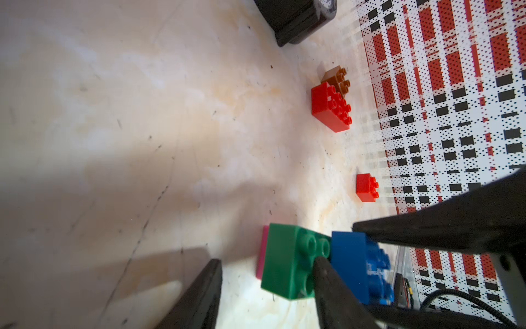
What is the camera-relative position of the black clock, in centimetres, with the axes x right, y down, z forward? Answer: [2.5, -11.6, 15.8]
